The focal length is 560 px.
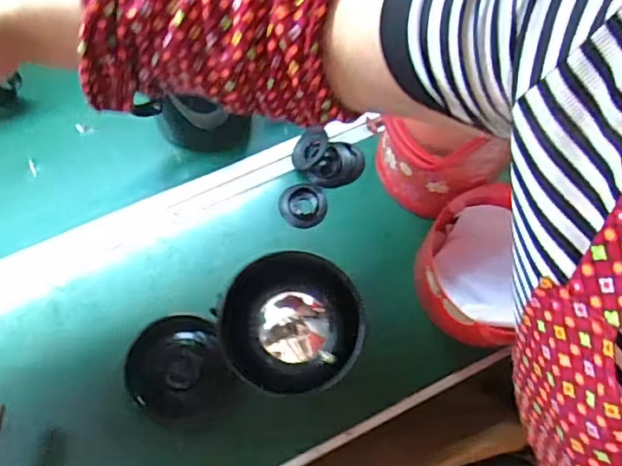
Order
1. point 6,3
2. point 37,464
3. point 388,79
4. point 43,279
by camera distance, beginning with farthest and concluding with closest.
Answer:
point 43,279 > point 37,464 > point 6,3 > point 388,79

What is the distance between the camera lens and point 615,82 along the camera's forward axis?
248 mm

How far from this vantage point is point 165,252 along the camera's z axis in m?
0.725

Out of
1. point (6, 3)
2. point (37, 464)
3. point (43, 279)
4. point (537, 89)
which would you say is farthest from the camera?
point (43, 279)

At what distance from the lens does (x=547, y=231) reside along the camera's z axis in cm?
29.7

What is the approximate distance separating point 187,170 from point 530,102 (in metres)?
0.576

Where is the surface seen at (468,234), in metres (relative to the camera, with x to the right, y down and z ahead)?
(0.200, 0.002, 0.714)

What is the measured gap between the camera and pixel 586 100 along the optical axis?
10.37 inches

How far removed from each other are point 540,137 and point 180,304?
1.705ft

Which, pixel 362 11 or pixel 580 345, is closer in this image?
pixel 580 345

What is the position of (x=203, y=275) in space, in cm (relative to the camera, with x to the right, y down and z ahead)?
(-14.0, 5.4, 72.7)

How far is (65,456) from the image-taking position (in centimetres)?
62.3

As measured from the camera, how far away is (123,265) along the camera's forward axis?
0.713m

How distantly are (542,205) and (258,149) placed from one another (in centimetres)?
54.7

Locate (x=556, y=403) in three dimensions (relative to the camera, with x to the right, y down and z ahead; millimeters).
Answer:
(140, 97, 321)

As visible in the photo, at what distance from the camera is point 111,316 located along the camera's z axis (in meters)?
0.691

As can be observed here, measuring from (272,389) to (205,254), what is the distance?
11.46 inches

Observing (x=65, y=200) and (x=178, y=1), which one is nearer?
(x=178, y=1)

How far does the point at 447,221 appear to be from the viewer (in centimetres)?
72.0

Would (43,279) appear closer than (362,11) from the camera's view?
No

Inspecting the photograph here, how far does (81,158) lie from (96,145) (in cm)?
2.6

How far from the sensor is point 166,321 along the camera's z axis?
66.1cm

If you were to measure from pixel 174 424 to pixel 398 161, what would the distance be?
40.0 cm
